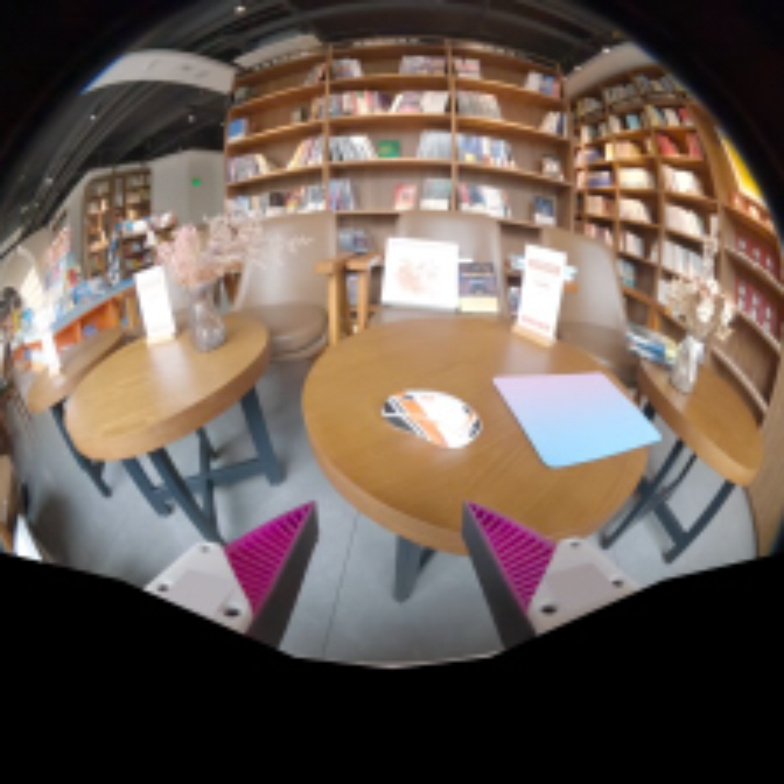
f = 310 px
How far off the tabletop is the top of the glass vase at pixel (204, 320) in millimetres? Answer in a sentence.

Its top is 134 millimeters up.

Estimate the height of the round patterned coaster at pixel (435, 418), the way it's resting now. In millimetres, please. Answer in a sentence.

Its top is 38 millimeters up.

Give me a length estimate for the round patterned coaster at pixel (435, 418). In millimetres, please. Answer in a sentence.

It's about 115 millimeters long.

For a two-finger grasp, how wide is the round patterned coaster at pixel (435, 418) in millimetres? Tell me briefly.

Just about 65 millimeters.

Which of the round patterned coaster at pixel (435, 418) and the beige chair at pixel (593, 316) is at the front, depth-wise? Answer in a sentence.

The round patterned coaster is closest.

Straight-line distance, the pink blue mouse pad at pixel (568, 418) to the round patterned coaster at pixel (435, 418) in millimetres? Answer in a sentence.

That's roughly 215 millimeters.

